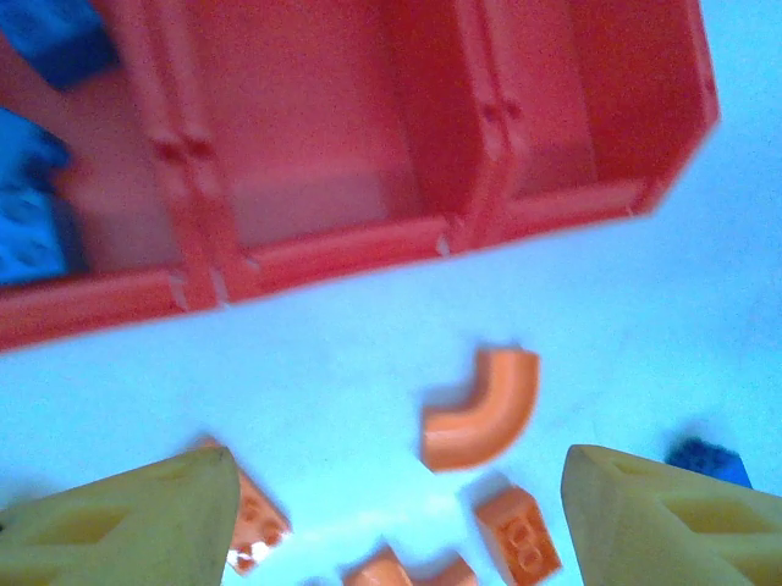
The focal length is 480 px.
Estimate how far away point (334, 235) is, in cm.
20.8
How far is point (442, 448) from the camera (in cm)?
26.4
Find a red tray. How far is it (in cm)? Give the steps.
Pixel: (281, 145)
Edges: (66, 171), (705, 44)
Size in pixels = √((705 − 66)² + (171 − 44)²) = 651 px
True size ≈ 30.3 cm
Depth = focal length × true size ÷ size in pixels = 480 × 30.3 ÷ 651 = 22.3 cm
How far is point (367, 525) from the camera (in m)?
0.261
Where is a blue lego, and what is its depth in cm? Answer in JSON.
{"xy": [712, 460], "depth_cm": 30.4}
